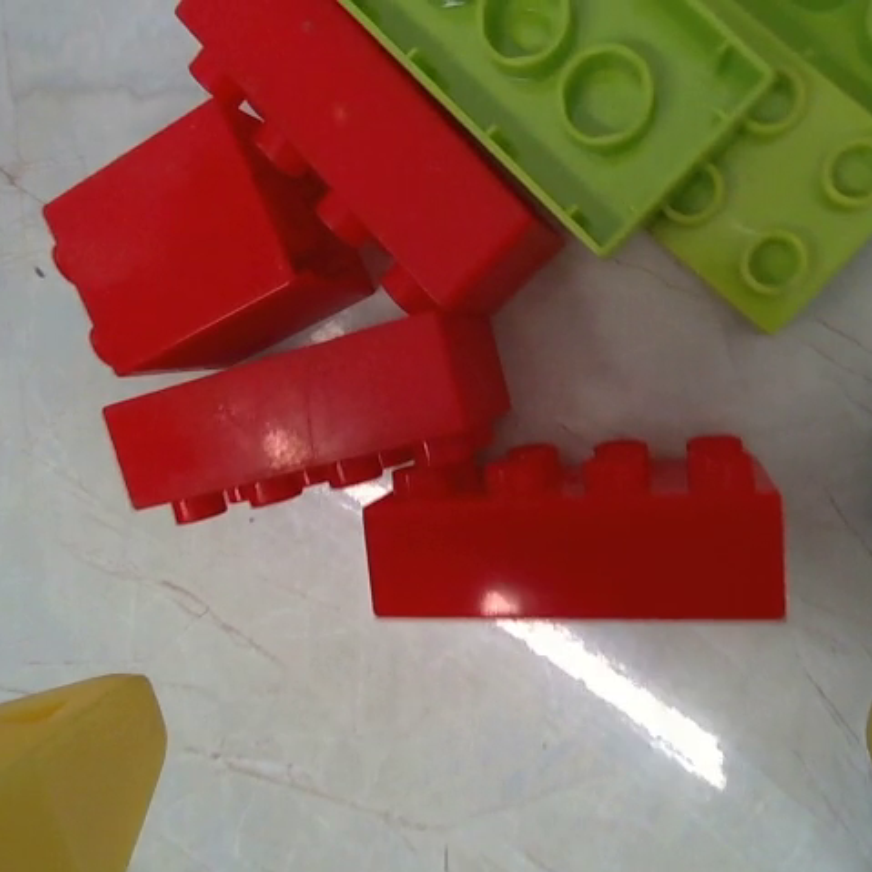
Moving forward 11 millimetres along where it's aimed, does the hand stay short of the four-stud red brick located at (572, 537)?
Yes.
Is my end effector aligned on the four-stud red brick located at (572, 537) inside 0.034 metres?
Yes.
